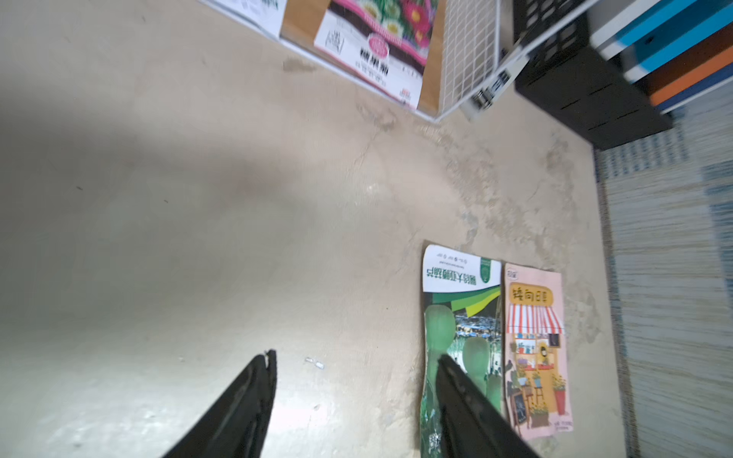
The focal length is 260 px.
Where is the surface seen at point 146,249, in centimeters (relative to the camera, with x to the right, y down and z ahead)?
(-12.7, 1.5, 15.7)

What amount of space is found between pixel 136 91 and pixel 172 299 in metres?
0.128

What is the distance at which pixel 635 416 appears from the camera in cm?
40.1

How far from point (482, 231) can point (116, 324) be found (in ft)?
1.053

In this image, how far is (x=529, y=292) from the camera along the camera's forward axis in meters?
0.308

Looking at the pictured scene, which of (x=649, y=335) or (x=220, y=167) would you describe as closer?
(x=220, y=167)

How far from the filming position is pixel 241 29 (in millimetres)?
203

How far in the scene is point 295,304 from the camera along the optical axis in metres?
0.190

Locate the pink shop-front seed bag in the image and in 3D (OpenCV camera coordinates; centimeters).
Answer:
(535,341), at (21.3, 13.1, 30.0)

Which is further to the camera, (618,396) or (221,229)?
(618,396)

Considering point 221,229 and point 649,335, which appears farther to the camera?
point 649,335

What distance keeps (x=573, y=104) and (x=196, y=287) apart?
1.726 ft

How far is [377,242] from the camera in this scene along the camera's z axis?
0.229 m

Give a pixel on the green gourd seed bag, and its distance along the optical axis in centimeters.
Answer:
(460, 317), 25.5 centimeters

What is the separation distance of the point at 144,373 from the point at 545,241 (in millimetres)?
434

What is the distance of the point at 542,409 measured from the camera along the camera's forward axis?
0.289 metres

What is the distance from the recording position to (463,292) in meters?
0.262

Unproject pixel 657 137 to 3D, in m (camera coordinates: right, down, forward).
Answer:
(0.527, -0.139, 0.443)

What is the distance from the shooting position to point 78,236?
0.472 ft
